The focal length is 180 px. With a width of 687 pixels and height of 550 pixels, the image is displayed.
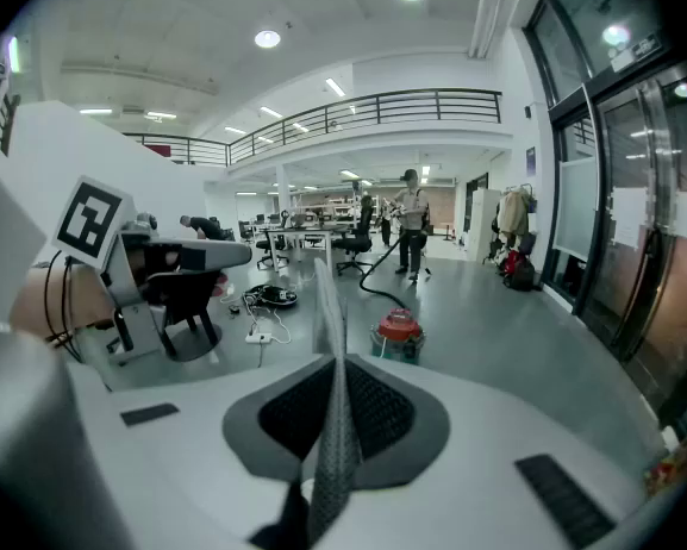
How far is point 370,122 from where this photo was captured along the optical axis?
129.99 inches

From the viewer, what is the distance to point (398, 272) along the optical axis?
2.922m

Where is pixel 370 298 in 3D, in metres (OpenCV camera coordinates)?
(0.325, 0.277, 2.108)

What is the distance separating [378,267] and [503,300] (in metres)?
2.041

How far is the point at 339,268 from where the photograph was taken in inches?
118.87

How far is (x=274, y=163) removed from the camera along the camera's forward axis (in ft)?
14.238

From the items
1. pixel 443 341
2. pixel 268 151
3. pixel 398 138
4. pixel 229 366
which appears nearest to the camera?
pixel 229 366

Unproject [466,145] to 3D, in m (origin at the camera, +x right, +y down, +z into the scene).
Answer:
(2.466, -2.543, 2.668)

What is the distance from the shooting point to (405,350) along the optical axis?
0.898 m

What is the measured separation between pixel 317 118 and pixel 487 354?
5.633 metres

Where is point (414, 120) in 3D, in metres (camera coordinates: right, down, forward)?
(1.463, -3.093, 2.772)

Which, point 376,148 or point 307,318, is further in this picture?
point 376,148

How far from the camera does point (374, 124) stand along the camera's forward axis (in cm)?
310.2

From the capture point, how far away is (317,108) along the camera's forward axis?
352.5 centimetres

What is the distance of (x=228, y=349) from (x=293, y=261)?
104.23 inches

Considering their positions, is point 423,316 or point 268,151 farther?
point 268,151

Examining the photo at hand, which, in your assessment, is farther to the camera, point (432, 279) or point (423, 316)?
point (432, 279)

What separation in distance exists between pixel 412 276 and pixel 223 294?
109.67 inches

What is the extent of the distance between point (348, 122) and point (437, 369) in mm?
4838

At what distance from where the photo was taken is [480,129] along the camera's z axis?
2312 mm

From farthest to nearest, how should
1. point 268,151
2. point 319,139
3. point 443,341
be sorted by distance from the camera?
point 268,151
point 319,139
point 443,341

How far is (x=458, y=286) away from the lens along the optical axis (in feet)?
7.649

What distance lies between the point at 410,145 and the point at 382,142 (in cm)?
58.5
